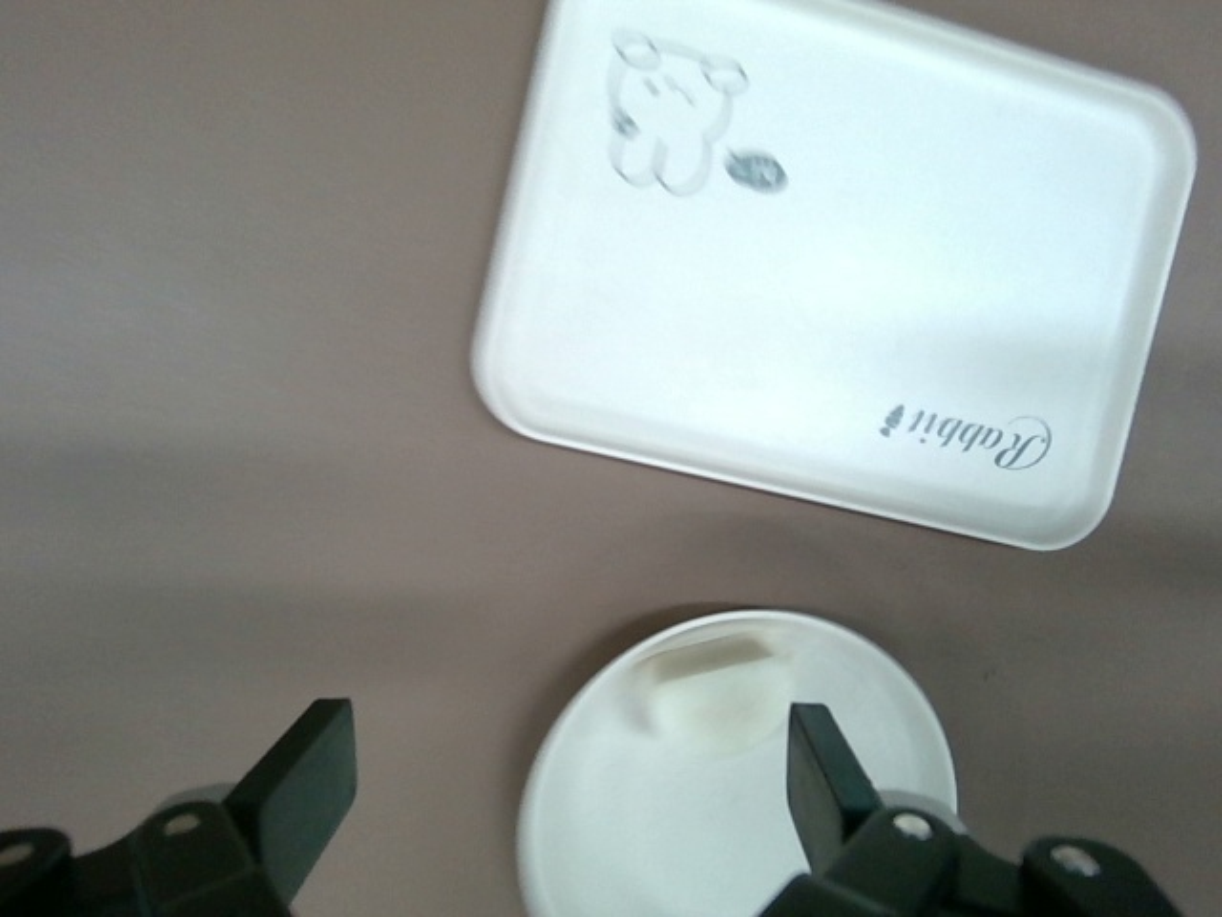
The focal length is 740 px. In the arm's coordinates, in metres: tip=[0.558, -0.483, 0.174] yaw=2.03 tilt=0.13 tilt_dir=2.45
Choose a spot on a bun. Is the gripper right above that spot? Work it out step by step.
Bun: pixel (711, 688)
Spot straight below the gripper: (551, 593)
Gap right in the picture ~ 0.071 m
Gap up in the picture ~ -0.045 m
Picture right, in the arm's axes = (cos(yaw), sin(yaw)) = (cos(2.03), sin(2.03)) = (-0.443, 0.896)
Picture up, in the arm's axes = (-sin(yaw), cos(yaw)) = (-0.896, -0.443)
Move = gap right * picture right + gap up * picture up = 0.071 * (-0.443, 0.896) + (-0.045) * (-0.896, -0.443) = (0.009, 0.084) m
Goal = tip + move = (0.558, -0.483) + (0.009, 0.084) = (0.567, -0.399) m
Length of the move = sqrt(0.009**2 + 0.084**2) = 0.084 m
Lined up (within 0.02 m)? 0.084 >= 0.02, so no
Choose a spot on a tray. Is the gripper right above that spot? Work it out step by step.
Tray: pixel (842, 268)
Spot straight below the gripper: (551, 593)
Gap right in the picture ~ 0.134 m
Gap up in the picture ~ 0.145 m
Picture right, in the arm's axes = (cos(yaw), sin(yaw)) = (cos(2.03), sin(2.03)) = (-0.443, 0.896)
Picture up, in the arm's axes = (-sin(yaw), cos(yaw)) = (-0.896, -0.443)
Move = gap right * picture right + gap up * picture up = 0.134 * (-0.443, 0.896) + 0.145 * (-0.896, -0.443) = (-0.189, 0.056) m
Goal = tip + move = (0.558, -0.483) + (-0.189, 0.056) = (0.369, -0.427) m
Length of the move = sqrt((-0.189)**2 + 0.056**2) = 0.197 m
Lined up (within 0.02 m)? 0.197 >= 0.02, so no
